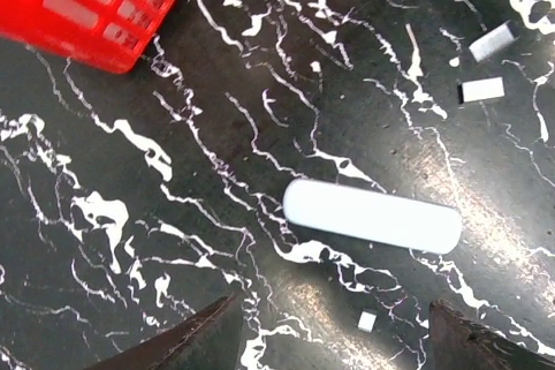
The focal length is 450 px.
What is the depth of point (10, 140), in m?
0.30
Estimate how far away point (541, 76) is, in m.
0.29
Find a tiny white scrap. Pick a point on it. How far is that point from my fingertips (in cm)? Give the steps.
Where the fingertips would meet: at (332, 309), depth: about 14.9 cm
Tiny white scrap: at (491, 88), depth: about 29.0 cm
Forward = object depth - fingertip depth = 29.0 - 14.9 = 14.1 cm
Right of the fingertips: about 10.2 cm
Down from the fingertips: about -12.5 cm
Total distance = sqrt(forward^2 + right^2 + down^2) = sqrt(14.1^2 + 10.2^2 + (-12.5)^2) = 21.4 cm
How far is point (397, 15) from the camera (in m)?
0.29
